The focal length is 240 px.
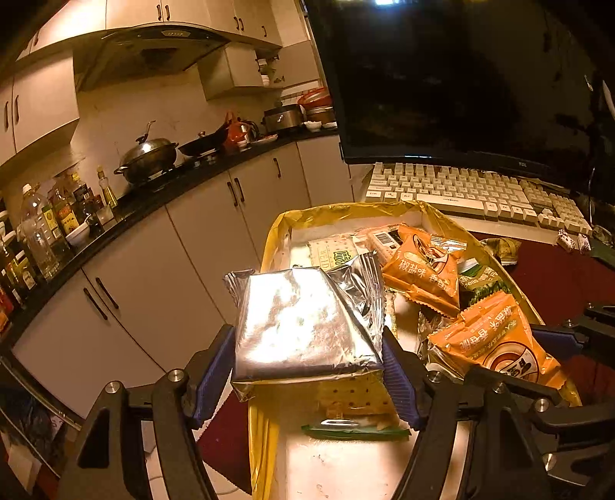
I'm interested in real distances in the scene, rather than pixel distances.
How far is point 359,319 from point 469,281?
10.0 centimetres

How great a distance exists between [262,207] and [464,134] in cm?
111.3

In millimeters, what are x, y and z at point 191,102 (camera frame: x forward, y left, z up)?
(1213, 780, 1127)

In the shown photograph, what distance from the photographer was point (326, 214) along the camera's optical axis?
27.8cm

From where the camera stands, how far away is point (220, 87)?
4.051ft

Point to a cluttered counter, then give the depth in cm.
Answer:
(153, 200), 69.3 cm

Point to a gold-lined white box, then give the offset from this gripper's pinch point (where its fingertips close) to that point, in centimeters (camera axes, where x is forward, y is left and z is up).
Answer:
[278,231], offset (11.3, 2.7, 7.0)

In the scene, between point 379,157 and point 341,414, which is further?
point 379,157

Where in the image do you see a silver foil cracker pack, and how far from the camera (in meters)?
(303, 327), 0.103 meters

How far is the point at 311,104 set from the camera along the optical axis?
155.7cm

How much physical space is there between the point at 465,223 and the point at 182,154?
1446 mm

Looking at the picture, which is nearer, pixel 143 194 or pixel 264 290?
pixel 264 290

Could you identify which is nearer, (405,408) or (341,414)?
(405,408)

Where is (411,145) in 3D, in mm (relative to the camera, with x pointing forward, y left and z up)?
(353, -192, 214)

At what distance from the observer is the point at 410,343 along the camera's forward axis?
15.2 cm

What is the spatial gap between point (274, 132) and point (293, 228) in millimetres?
1555

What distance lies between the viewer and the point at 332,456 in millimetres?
102

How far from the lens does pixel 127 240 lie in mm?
617

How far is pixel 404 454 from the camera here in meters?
0.09

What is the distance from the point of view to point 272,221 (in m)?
1.37
